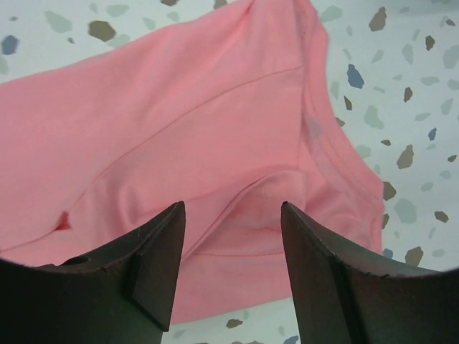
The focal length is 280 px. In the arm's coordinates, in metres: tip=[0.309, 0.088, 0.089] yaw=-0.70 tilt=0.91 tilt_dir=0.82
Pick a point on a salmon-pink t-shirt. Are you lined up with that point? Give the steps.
Salmon-pink t-shirt: at (208, 114)
Where the gripper would land if lowered vertically: (228, 201)
Gap right in the image ≈ -0.015 m
Gap up in the image ≈ 0.069 m
Image right, in the arm's axes = (cos(yaw), sin(yaw)) = (cos(-0.70), sin(-0.70)) = (0.765, -0.644)
Image up, in the arm's axes = (-sin(yaw), cos(yaw)) = (0.644, 0.765)
Move = gap right × image right + gap up × image up = -0.015 × (0.765, -0.644) + 0.069 × (0.644, 0.765) = (0.033, 0.062) m
Target = tip + move = (0.309, 0.088) + (0.033, 0.062) = (0.342, 0.150) m
Distance to move = √(0.033² + 0.062²) = 0.070 m
Lined up (within 0.02 m)? 0.070 ≥ 0.02, so no
